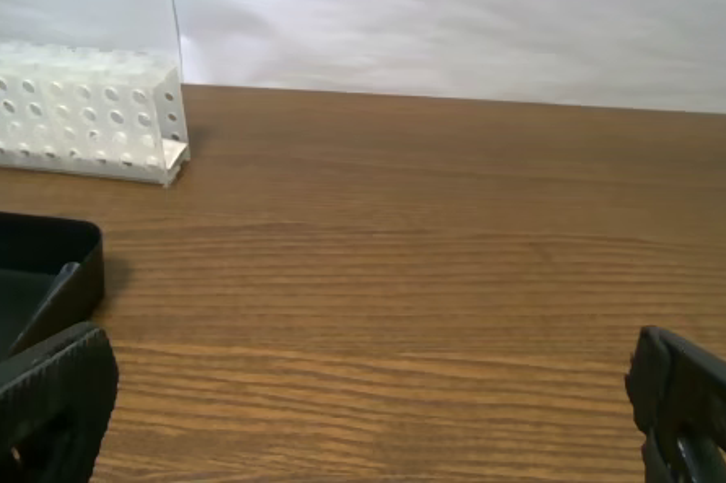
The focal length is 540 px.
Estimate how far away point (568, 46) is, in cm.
59.3
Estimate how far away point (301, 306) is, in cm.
33.9
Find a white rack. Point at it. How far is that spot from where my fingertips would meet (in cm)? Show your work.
Where the fingertips would meet: pixel (372, 359), depth ≈ 9.9 cm
White rack: pixel (56, 108), depth ≈ 43.0 cm
Forward = object depth - fingertip depth = 43.0 - 9.9 = 33.1 cm
Right of the fingertips ≈ -25.5 cm
Down from the fingertips ≈ -10.1 cm
Straight-line distance = √(forward² + right² + down²) = √(33.1² + (-25.5)² + (-10.1)²) = 43.0 cm
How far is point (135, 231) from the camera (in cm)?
39.3
